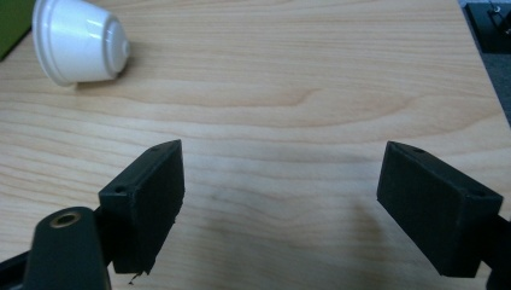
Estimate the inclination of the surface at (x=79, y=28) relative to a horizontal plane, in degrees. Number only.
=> 43
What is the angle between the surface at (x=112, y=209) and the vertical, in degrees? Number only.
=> 43
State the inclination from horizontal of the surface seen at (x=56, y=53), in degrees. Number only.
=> 72
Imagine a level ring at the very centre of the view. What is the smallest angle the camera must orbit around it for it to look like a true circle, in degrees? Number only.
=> 32
